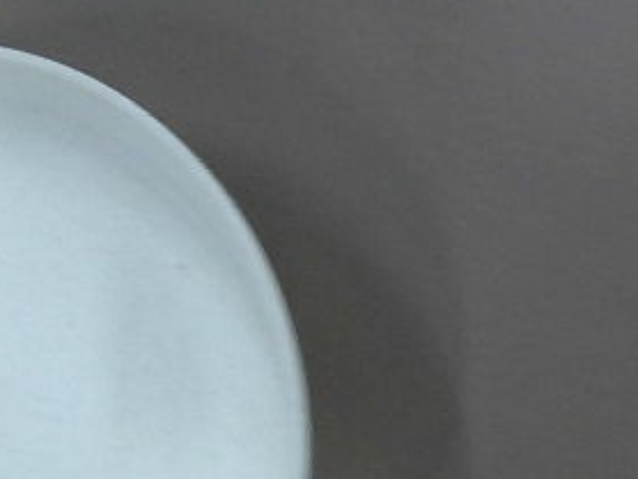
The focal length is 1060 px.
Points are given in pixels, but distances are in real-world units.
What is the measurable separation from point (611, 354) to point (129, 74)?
0.149m

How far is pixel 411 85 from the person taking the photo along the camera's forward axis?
0.277 m

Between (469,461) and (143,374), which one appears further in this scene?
(143,374)

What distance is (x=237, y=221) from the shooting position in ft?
0.863

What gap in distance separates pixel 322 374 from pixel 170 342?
0.131ft

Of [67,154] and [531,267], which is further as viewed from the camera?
[67,154]

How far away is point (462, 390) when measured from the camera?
0.264 meters

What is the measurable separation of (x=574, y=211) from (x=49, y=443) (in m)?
0.150

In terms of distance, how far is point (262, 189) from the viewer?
11.24 inches

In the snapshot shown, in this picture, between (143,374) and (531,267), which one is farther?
(143,374)

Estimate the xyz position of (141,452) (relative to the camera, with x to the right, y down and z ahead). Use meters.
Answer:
(-0.045, 0.055, 0.283)

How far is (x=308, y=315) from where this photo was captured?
0.278 metres

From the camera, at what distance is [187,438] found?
27.9cm

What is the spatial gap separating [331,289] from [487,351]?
0.044 meters

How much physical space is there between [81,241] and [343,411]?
83mm

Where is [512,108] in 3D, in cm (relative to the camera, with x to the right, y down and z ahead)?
(4.9, -3.4, 26.8)

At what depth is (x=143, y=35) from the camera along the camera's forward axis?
30.0cm

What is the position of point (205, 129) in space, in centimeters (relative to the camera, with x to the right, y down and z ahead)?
(-3.0, -2.9, 29.2)

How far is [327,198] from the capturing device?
0.919 ft

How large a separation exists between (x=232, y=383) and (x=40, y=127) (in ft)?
0.277

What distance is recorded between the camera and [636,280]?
10.01 inches
